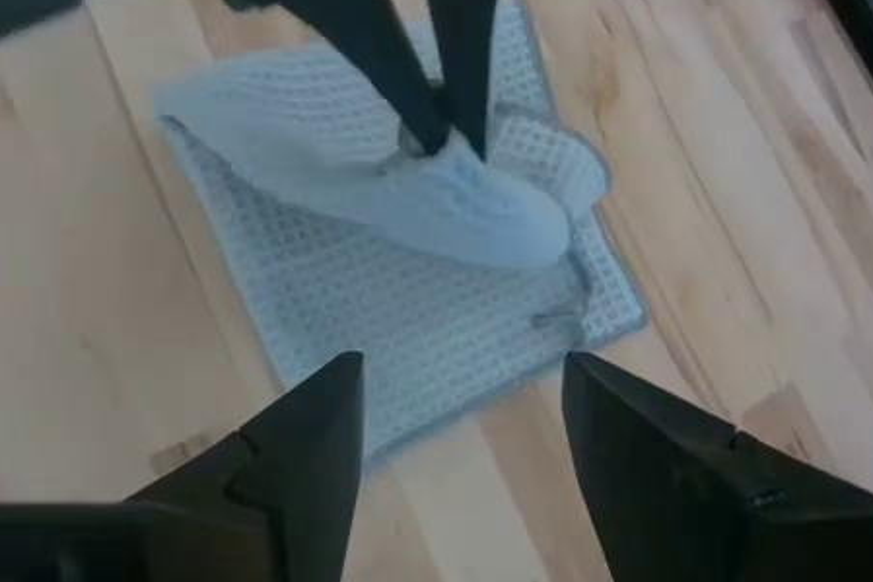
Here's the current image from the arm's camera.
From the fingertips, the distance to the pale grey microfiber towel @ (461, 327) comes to 18.7 centimetres.
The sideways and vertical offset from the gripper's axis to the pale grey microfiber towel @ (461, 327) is 1.5 centimetres right and 7.6 centimetres down.
